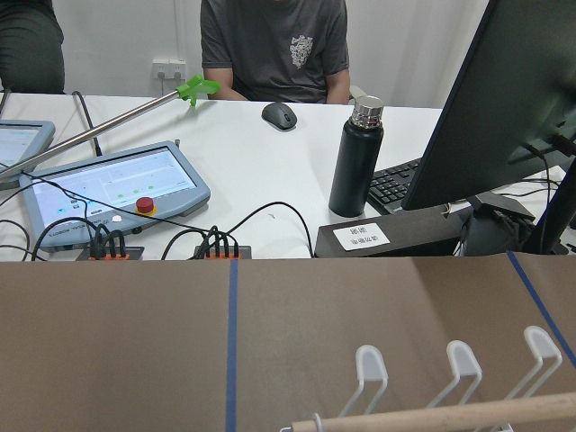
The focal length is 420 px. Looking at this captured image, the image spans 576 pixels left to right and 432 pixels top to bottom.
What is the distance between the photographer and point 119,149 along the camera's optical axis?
0.88 meters

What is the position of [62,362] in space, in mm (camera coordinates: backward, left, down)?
(-430, 235, 153)

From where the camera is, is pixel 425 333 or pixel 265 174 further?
pixel 265 174

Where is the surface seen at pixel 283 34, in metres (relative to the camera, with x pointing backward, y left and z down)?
(-1.265, 0.018, -0.547)

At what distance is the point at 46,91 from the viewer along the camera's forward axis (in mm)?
1132

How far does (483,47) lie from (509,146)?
0.750ft

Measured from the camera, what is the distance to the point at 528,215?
27.77 inches

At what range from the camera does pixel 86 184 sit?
0.76 meters

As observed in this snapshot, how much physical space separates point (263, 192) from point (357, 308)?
37.5 centimetres

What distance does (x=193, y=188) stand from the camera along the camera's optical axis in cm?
75.2

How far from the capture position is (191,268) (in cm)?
52.2

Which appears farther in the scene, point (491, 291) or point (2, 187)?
point (2, 187)

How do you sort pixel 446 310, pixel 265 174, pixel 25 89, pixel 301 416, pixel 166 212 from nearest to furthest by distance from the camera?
pixel 301 416 → pixel 446 310 → pixel 166 212 → pixel 265 174 → pixel 25 89

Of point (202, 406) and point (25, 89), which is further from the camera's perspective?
point (25, 89)

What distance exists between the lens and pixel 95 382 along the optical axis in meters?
0.41

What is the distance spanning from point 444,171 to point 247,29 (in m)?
0.92

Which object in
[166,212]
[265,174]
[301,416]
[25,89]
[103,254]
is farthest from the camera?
[25,89]

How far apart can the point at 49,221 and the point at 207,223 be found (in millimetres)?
254

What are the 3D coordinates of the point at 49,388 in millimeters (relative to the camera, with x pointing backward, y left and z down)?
(-410, 236, 172)

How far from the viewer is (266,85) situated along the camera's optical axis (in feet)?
4.32

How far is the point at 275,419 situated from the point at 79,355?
0.22 metres

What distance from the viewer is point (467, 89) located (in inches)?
18.24

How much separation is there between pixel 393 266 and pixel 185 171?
44.2cm
